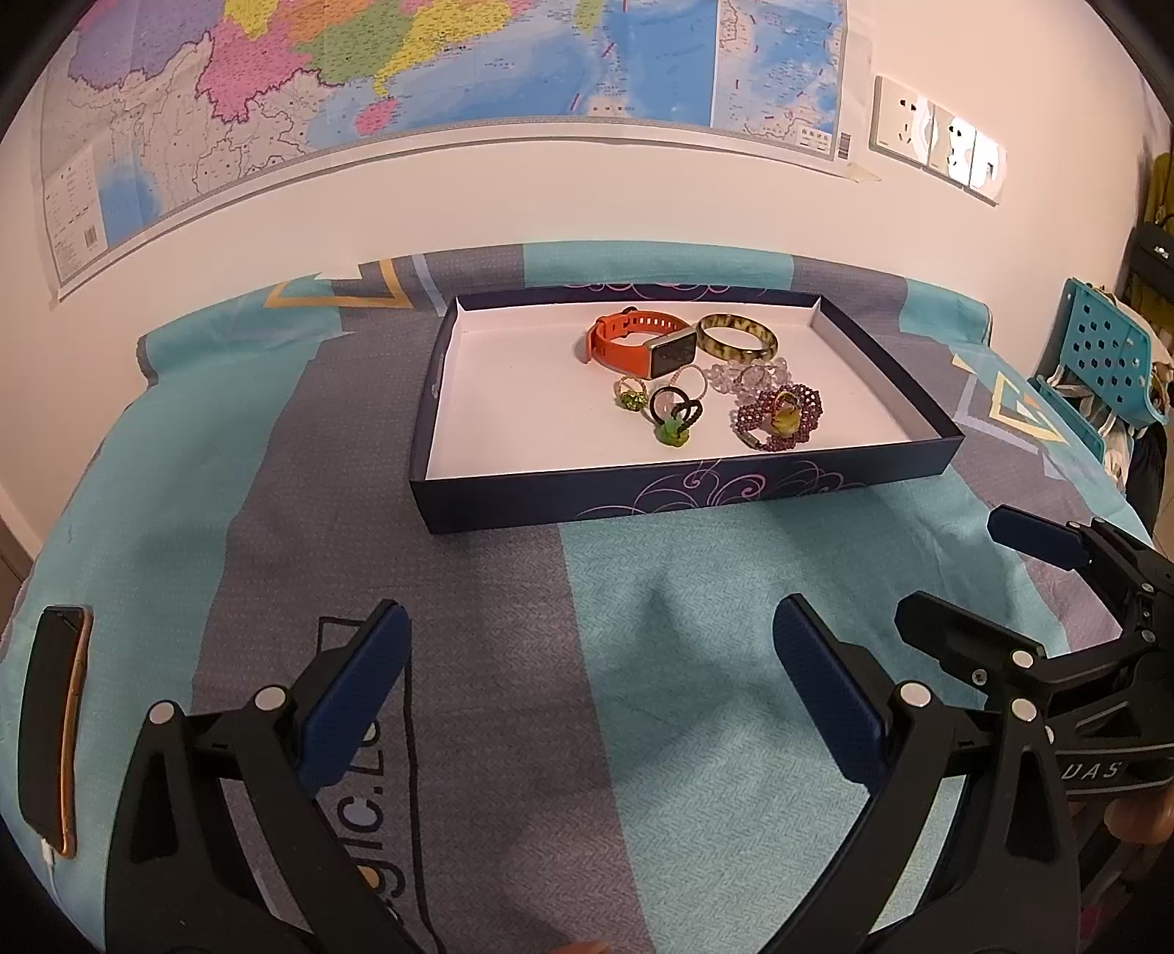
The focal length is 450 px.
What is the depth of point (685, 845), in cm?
10.1
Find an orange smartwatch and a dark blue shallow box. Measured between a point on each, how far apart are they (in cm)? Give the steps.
Orange smartwatch: at (650, 359), depth ≈ 25.5 cm
Dark blue shallow box: at (523, 435), depth ≈ 23.0 cm
Offset in the image plane ≈ 8.4 cm
Depth offset = 25.5 - 23.0 = 2.5 cm
Distance = √(offset in the image plane² + depth offset²) = √(8.4² + 2.5²) = 8.8 cm
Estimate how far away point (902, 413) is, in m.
0.251
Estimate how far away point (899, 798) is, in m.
0.036
